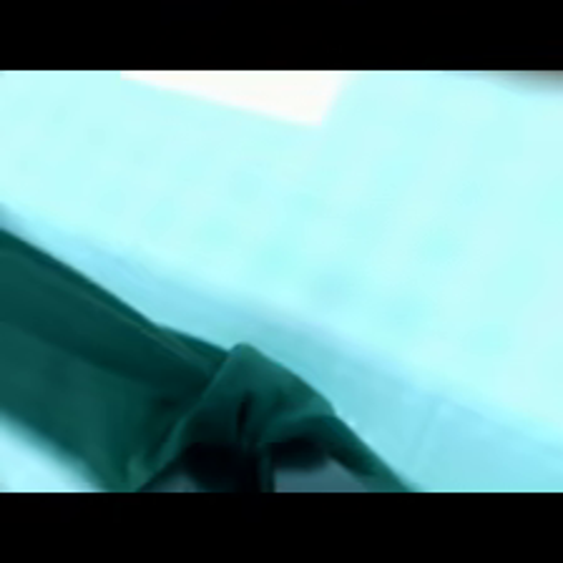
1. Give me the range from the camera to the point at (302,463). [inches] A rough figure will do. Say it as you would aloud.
six inches
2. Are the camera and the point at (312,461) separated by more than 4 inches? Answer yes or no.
yes
